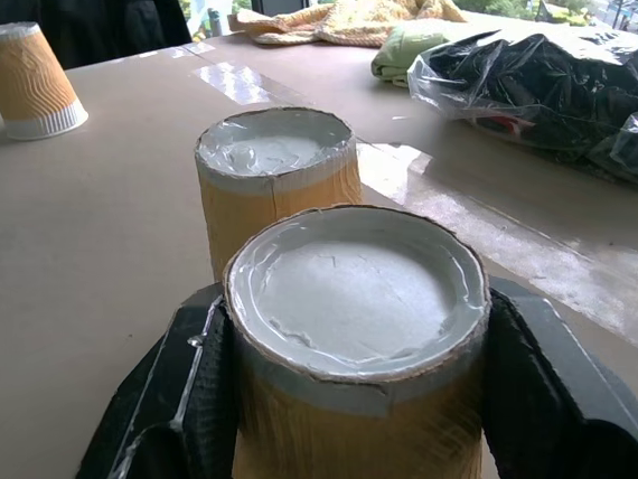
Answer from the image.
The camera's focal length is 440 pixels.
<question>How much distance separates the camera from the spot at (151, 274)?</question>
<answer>~0.209 m.</answer>
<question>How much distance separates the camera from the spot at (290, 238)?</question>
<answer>~0.097 m.</answer>
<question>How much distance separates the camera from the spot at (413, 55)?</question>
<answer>~0.405 m.</answer>
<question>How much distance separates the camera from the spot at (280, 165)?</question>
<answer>~0.115 m.</answer>
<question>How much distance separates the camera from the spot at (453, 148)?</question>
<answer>~0.298 m.</answer>
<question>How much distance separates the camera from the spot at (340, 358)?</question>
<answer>~0.070 m.</answer>
